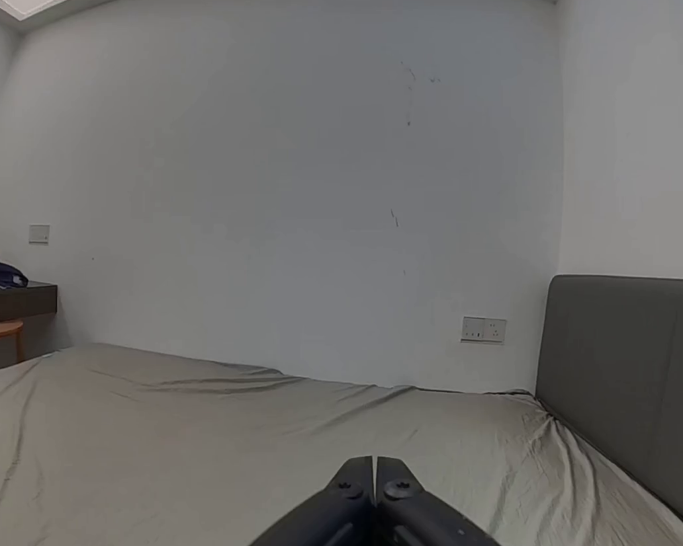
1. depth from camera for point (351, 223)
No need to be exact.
144 cm
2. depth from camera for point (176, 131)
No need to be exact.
151 cm
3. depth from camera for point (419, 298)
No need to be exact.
141 cm
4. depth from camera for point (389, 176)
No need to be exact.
142 cm
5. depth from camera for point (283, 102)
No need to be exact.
146 cm
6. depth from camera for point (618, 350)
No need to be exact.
80 cm
